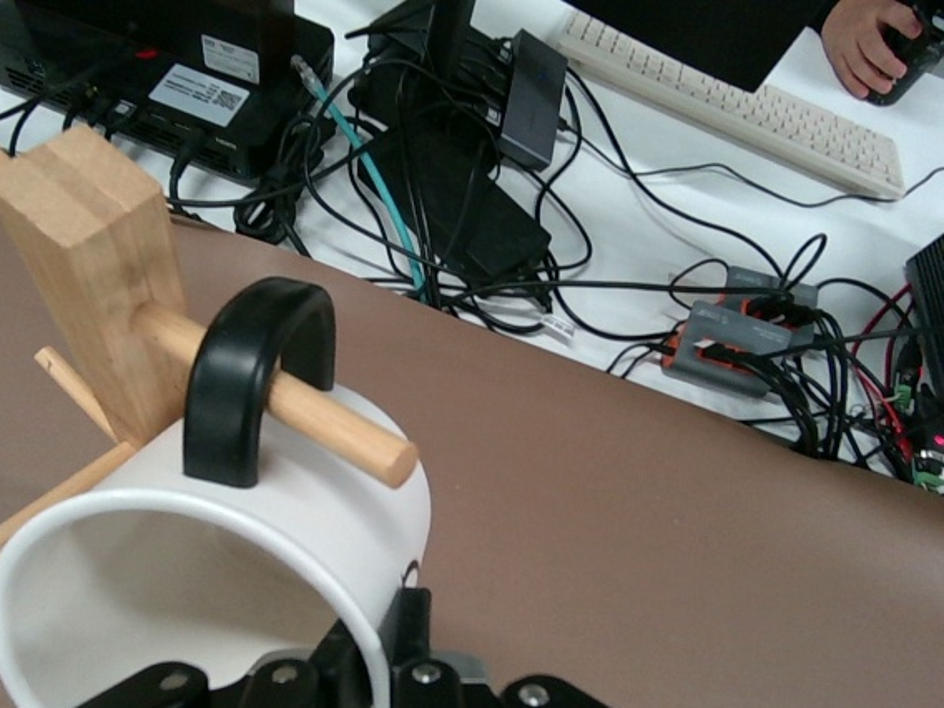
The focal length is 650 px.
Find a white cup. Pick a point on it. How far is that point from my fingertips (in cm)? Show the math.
Where the fingertips would meet: at (385, 649), depth: about 16.4 cm
White cup: at (160, 565), depth: about 19.9 cm
Forward = object depth - fingertip depth = 19.9 - 16.4 = 3.5 cm
Right of the fingertips: about -7.2 cm
Down from the fingertips: about -1.3 cm
Total distance = sqrt(forward^2 + right^2 + down^2) = sqrt(3.5^2 + (-7.2)^2 + (-1.3)^2) = 8.1 cm
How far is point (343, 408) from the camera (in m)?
0.140
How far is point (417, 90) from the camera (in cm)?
60.1
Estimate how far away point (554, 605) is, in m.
0.459
